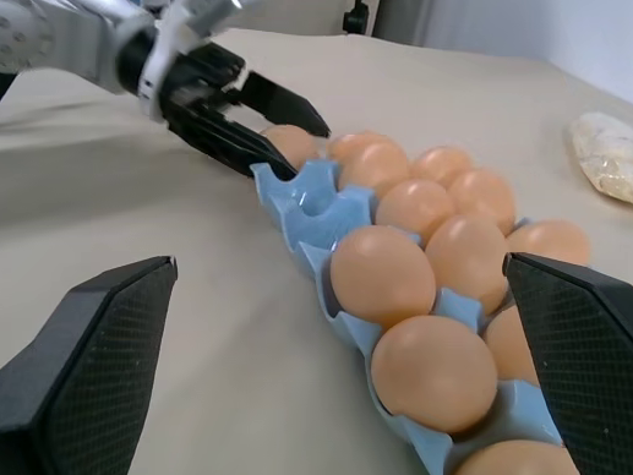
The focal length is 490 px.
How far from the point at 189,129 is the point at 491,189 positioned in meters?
0.193

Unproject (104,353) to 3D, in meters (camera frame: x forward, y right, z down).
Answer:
(0.069, -0.030, 0.016)

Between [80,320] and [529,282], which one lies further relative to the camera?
[529,282]

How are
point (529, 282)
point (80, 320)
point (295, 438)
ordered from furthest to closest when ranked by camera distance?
1. point (295, 438)
2. point (529, 282)
3. point (80, 320)

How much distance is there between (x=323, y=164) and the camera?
28.8 centimetres

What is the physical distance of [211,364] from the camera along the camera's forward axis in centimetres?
21.0

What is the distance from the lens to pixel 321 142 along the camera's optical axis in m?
0.379

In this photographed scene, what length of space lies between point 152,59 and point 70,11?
0.057m

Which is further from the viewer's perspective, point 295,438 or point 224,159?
point 224,159

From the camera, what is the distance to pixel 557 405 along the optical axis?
3.31 inches

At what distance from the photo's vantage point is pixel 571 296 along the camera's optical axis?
0.078 metres

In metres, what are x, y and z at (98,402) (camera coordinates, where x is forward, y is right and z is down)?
(0.067, -0.030, 0.023)

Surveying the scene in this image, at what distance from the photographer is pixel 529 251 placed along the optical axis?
0.830 ft

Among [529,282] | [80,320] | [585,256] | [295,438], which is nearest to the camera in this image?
[80,320]

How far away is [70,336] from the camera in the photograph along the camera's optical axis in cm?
6.6

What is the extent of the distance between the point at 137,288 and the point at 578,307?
2.86 inches

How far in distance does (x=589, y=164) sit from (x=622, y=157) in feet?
0.085

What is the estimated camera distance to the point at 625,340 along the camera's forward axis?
66 mm

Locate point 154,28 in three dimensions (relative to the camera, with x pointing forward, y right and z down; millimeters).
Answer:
(322, -108, -140)

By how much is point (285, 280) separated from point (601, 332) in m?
0.206

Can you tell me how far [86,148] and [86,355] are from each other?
13.42 inches

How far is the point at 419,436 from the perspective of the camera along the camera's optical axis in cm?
16.5

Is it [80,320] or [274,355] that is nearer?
[80,320]
